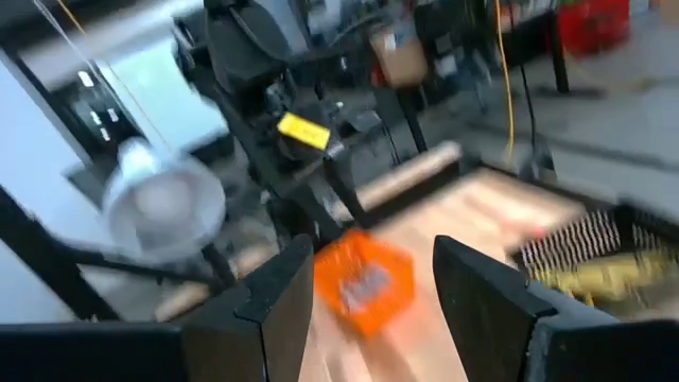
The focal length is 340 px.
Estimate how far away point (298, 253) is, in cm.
8.8
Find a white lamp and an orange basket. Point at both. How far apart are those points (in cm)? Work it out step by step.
White lamp: at (163, 196), depth ≈ 40.3 cm
Orange basket: at (364, 280), depth ≈ 52.7 cm
Offset across the image ≈ 27.6 cm
Depth offset = 52.7 - 40.3 = 12.4 cm
Total distance = sqrt(offset across the image^2 + depth offset^2) = sqrt(27.6^2 + 12.4^2) = 30.3 cm
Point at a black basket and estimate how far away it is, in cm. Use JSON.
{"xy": [616, 229], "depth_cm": 39.5}
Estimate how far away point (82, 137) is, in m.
3.016
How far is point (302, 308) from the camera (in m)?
0.086
